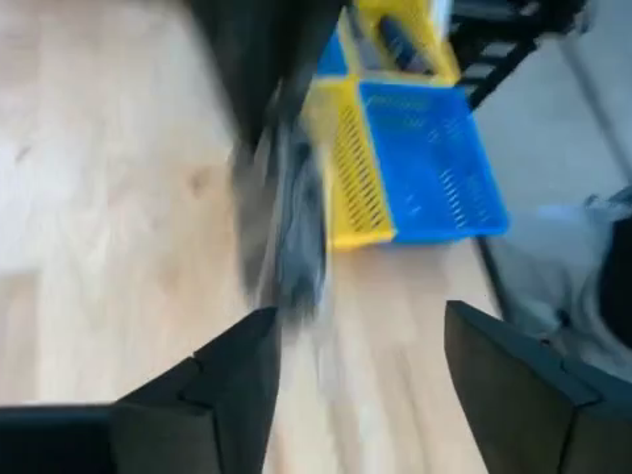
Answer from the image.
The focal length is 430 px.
Ranking the point at (614, 45) and the point at (142, 162) by depth, the farther comes out as the point at (614, 45).
Looking through the camera, the point at (295, 181) is about 144 mm away.
From the look of it, the point at (553, 63) is 2022 mm from the camera.
The range from the camera to the point at (489, 52) is 594 mm.
